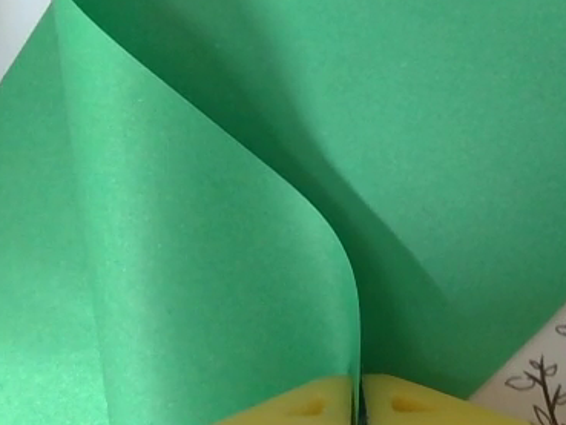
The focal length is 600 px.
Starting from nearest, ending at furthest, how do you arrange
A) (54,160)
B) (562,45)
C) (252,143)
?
(562,45) < (252,143) < (54,160)

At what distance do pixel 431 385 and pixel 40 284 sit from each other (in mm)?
75

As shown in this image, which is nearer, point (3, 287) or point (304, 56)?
point (304, 56)

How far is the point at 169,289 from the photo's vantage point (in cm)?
10.0

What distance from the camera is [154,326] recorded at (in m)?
0.102

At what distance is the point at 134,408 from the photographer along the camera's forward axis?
4.25 inches

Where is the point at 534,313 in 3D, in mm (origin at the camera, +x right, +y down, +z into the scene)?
(35, 14, 81)

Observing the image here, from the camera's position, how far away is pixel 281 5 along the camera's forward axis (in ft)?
0.289

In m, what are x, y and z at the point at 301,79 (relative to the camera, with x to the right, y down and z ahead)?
(0.003, -0.020, 0.089)

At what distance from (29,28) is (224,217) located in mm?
53

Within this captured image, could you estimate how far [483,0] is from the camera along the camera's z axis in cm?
7.6

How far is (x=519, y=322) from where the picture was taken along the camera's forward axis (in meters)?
0.082

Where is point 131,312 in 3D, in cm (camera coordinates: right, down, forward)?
(-2.5, 1.6, 10.4)

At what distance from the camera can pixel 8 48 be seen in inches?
4.55

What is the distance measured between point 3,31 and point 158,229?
51 millimetres

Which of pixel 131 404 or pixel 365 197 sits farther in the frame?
pixel 131 404

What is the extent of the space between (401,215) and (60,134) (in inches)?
2.54

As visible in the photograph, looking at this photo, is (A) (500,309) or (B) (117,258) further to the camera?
(B) (117,258)

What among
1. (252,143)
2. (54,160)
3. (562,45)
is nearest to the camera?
(562,45)

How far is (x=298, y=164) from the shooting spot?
3.57 inches

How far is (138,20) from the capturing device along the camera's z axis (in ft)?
0.325

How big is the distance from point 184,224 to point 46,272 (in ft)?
0.119
